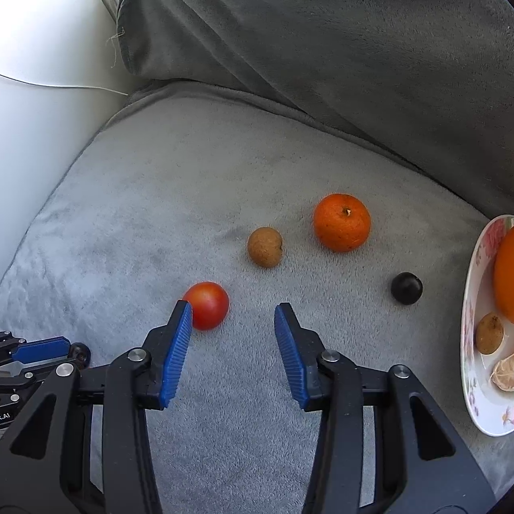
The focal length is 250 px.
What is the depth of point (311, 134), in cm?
21.4
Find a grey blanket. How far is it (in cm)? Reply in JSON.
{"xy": [159, 206], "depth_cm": 22.4}
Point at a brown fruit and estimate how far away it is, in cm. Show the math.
Position in the image: (265, 241)
Endpoints: (265, 227), (265, 267)
Apparent size = 267 - 227 = 40 px
True size ≈ 2.7 cm
Distance from the camera = focal length × true size / apparent size = 250 × 2.7 / 40 = 16.9 cm
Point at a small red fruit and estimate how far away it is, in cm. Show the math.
Position in the image: (208, 299)
Endpoints: (199, 283), (216, 326)
Apparent size = √((216 - 199)² + (326 - 283)²) = 46 px
True size ≈ 3.1 cm
Distance from the camera = focal length × true size / apparent size = 250 × 3.1 / 46 = 16.8 cm
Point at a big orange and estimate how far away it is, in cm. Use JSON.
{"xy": [341, 219], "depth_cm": 14.5}
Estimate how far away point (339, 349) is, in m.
0.14
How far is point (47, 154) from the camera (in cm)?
26.9
